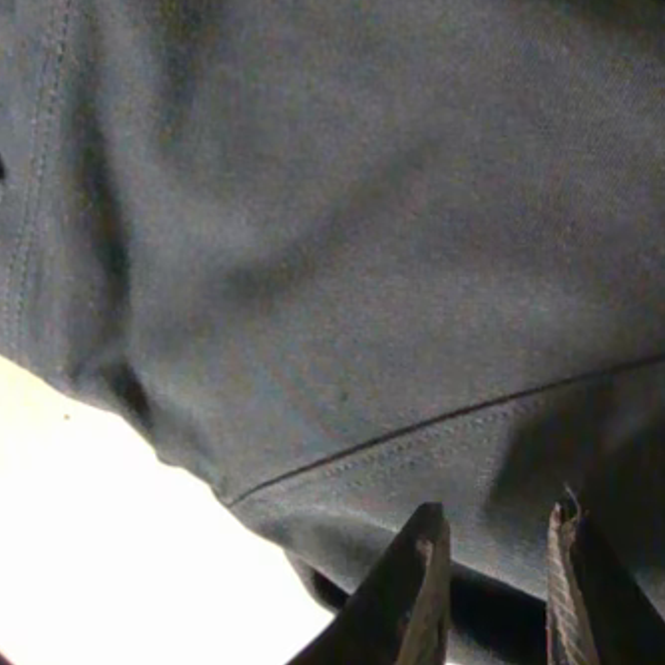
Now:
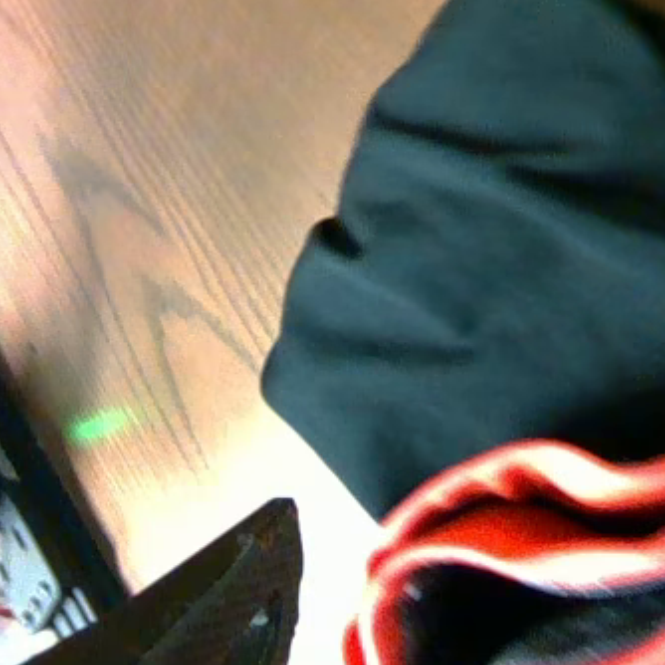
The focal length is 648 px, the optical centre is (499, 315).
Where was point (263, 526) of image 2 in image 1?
on the gripper
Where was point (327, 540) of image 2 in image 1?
[66, 516]
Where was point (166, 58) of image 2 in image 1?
out of view
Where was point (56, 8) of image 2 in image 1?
out of view
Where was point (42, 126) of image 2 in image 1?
out of view
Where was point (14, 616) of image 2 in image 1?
out of view
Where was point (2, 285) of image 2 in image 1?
out of view
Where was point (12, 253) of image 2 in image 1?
out of view
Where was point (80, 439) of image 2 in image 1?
out of view
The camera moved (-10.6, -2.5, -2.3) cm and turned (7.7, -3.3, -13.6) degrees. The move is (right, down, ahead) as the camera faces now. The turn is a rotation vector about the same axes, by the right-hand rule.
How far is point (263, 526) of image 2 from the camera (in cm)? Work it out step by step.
In image 1: it moves with the camera, so can't triangulate
Depth ≈ 8.6 cm
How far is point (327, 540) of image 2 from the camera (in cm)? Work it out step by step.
In image 1: (66, 516)
Lens distortion: too large to triangulate
Depth ≈ 28.7 cm
